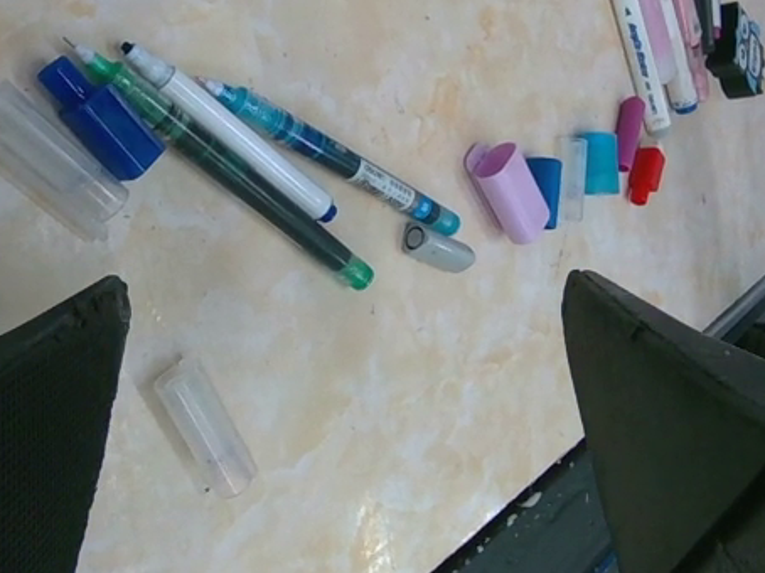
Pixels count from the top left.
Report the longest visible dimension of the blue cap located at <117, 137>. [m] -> 0.033
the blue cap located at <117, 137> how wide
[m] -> 0.015
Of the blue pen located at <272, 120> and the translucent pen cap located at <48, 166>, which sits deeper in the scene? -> blue pen
